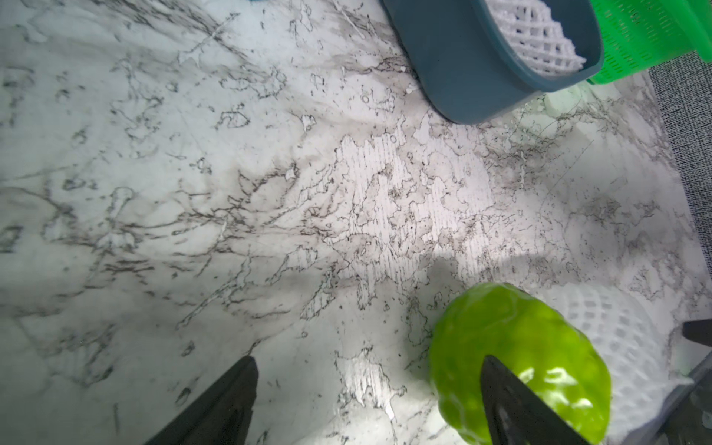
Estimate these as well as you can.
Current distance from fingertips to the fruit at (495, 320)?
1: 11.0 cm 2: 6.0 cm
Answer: 2
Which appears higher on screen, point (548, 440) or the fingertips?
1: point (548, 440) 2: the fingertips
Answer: 2
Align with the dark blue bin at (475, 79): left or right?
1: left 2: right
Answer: 2
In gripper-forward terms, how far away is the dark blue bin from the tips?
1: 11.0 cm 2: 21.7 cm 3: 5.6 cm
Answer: 1
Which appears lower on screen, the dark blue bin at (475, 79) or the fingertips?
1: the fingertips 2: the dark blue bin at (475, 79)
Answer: 1
